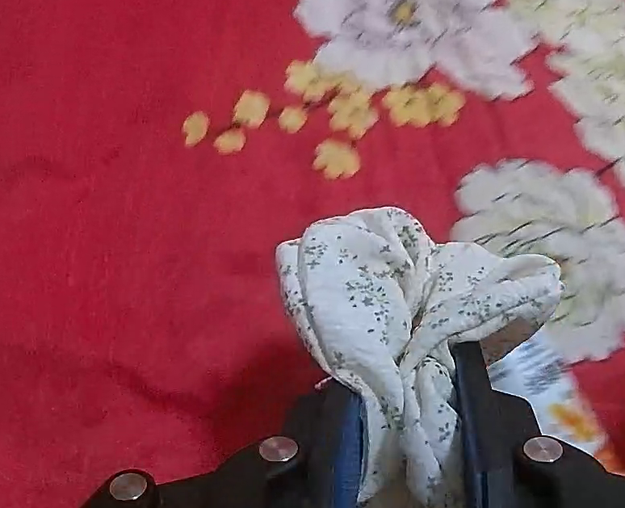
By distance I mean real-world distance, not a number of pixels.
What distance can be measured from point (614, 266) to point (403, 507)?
184 millimetres

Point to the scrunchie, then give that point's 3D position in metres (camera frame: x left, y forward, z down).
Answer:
(418, 310), at (-0.025, 0.118, 0.014)

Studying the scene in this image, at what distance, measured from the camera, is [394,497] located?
0.098 metres

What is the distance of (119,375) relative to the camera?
193 millimetres

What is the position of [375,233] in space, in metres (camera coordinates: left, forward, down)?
(-0.017, 0.130, -0.005)

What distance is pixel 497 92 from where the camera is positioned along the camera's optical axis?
10.58 inches

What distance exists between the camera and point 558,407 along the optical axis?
15.7 cm

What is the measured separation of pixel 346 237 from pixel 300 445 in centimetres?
5.4

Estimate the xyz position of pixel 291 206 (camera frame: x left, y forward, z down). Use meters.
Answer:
(0.010, 0.233, -0.022)

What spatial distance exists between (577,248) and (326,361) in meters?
0.176

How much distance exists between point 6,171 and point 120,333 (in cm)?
12.4

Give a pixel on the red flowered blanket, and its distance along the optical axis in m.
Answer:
(63, 173), 0.238 m

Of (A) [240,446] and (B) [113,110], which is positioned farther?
(B) [113,110]

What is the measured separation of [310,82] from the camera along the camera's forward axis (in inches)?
10.67

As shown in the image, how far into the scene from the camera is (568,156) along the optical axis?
9.78 inches

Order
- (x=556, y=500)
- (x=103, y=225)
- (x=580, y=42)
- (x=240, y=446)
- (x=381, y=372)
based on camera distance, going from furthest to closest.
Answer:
(x=580, y=42) → (x=103, y=225) → (x=240, y=446) → (x=381, y=372) → (x=556, y=500)

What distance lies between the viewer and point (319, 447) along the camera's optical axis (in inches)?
3.35

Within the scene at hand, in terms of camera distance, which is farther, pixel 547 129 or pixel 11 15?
pixel 11 15

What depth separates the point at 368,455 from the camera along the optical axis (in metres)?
0.098
